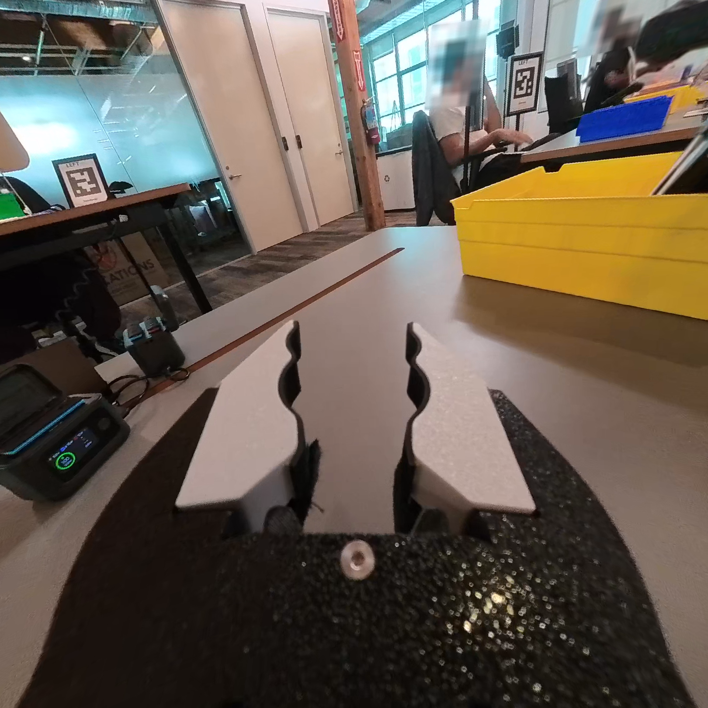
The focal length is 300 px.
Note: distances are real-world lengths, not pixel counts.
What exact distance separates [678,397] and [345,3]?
4010 mm

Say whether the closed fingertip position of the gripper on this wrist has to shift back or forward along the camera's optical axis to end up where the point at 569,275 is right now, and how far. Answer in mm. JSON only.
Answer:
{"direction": "forward", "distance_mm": 173}

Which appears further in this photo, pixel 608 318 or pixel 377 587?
pixel 608 318

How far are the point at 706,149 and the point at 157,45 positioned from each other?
4399mm

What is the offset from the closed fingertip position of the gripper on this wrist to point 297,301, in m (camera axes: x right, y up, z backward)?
(-0.092, 0.069, -0.335)

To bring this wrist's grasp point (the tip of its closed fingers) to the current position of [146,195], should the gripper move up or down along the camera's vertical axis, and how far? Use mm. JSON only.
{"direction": "up", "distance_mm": 656}

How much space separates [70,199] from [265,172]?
8.435 ft

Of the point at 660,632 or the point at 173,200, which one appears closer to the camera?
the point at 660,632

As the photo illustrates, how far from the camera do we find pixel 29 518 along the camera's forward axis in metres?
0.23

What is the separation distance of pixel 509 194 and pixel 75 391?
0.64 meters

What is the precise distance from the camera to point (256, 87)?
3.55 meters

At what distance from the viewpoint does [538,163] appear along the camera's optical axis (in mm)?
1510

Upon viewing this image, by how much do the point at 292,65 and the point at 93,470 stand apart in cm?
516.8

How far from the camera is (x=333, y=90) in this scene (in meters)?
4.28

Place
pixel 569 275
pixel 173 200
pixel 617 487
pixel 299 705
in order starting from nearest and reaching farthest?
pixel 299 705 < pixel 617 487 < pixel 569 275 < pixel 173 200

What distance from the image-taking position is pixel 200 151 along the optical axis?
331.2 cm

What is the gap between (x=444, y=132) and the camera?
1.70 meters

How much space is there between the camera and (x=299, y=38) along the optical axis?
3.75 m

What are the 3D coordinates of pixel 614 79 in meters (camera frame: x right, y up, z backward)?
(1.792, 1.883, -2.040)

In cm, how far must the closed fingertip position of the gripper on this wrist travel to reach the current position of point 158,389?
30.2

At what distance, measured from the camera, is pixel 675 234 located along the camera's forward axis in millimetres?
239

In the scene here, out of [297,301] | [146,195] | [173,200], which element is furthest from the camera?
[173,200]

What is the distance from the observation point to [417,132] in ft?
5.67

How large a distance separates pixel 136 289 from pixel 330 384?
3.85 metres

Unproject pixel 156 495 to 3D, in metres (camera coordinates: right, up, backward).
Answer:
(-0.041, -0.030, -0.062)

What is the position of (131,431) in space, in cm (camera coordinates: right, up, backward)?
(-21.6, -7.5, -28.9)

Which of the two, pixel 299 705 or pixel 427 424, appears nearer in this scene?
pixel 299 705
